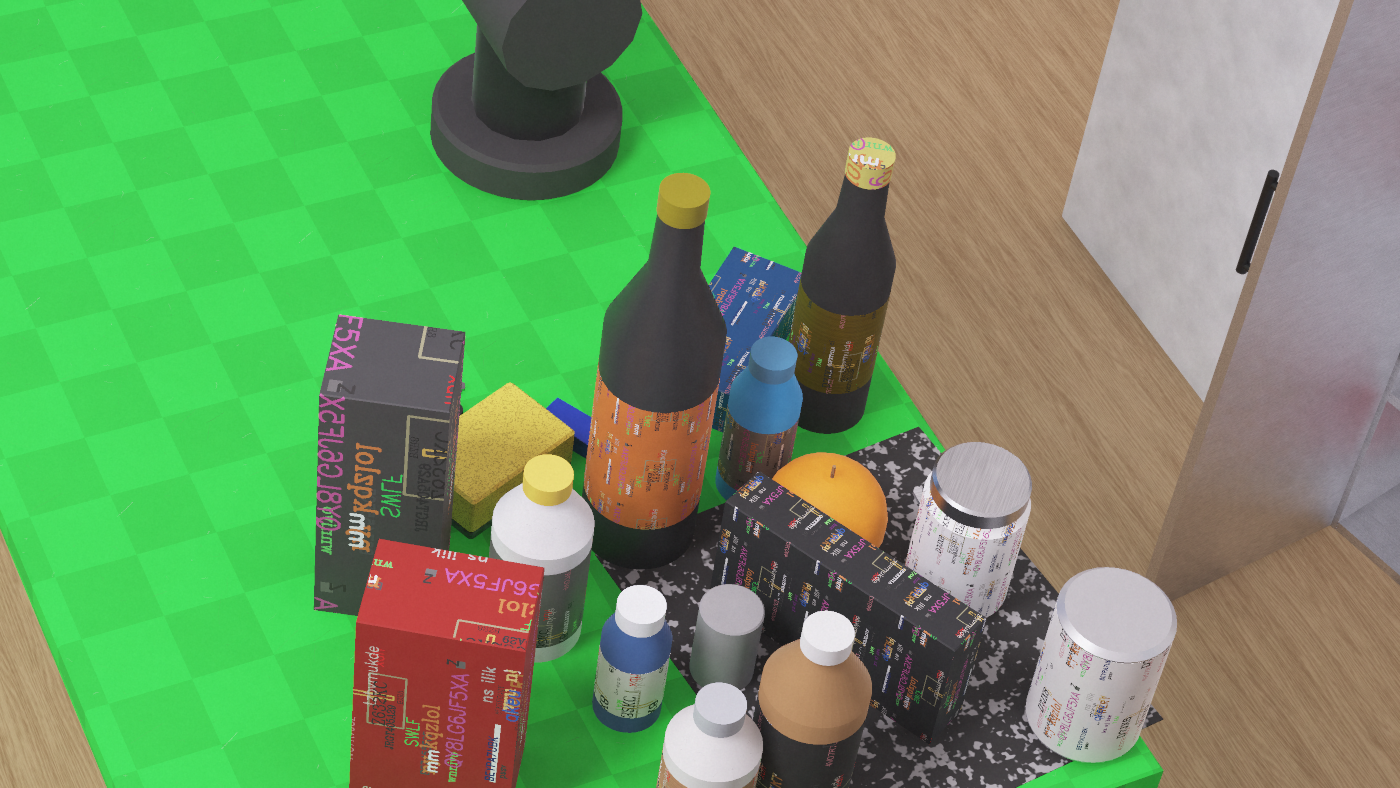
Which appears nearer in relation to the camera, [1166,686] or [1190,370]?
[1166,686]

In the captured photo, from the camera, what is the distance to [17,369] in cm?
202.0

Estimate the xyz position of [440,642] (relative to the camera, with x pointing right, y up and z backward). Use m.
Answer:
(-0.145, -0.139, -1.693)

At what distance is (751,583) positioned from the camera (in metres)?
1.912

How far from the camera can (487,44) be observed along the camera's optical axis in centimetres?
213.3

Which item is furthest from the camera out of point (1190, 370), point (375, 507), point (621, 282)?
point (1190, 370)

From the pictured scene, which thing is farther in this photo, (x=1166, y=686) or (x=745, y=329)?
(x=1166, y=686)

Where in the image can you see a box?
[856,583]

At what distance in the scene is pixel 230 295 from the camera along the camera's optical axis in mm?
2088

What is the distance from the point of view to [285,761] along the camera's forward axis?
5.997ft

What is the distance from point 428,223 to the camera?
215.8 cm

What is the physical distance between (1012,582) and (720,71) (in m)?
1.776

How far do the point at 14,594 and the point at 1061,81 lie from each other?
1459 millimetres

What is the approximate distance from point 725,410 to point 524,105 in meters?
0.284

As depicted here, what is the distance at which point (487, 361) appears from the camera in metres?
2.072

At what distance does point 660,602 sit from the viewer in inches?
71.48

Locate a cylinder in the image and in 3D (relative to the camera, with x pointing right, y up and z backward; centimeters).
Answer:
[727,636], at (1.7, -14.9, -185.5)

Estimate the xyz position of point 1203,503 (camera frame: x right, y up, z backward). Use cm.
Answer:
(50.8, -11.0, -305.6)

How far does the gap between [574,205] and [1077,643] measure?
22.20 inches
